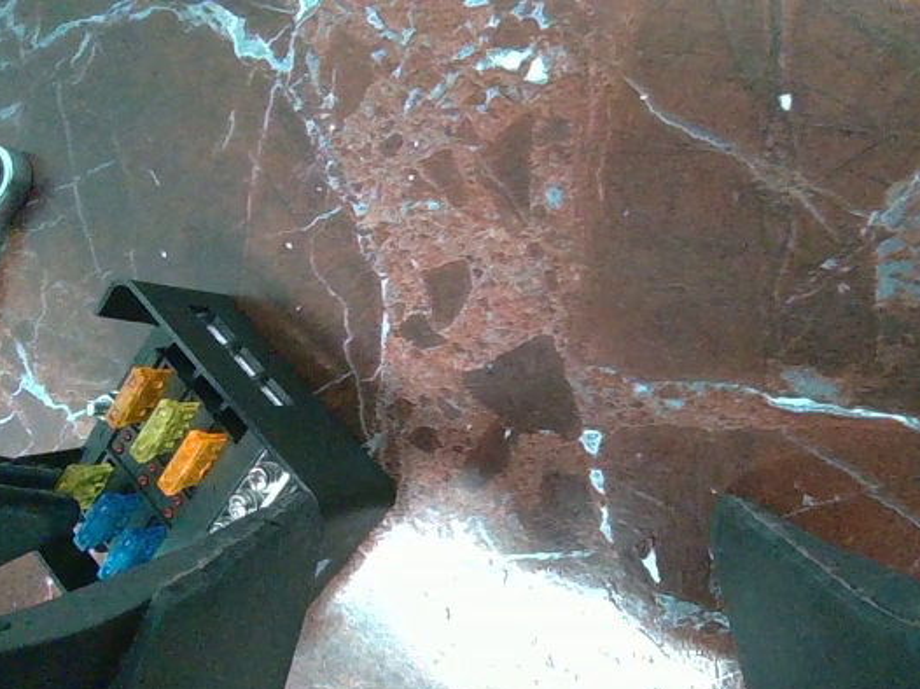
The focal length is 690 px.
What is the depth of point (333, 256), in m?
0.187
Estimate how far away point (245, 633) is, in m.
0.108
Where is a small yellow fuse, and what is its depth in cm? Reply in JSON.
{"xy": [161, 432], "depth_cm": 17.2}
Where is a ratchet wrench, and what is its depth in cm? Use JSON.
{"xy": [2, 170], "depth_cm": 22.6}
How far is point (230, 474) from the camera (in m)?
0.172
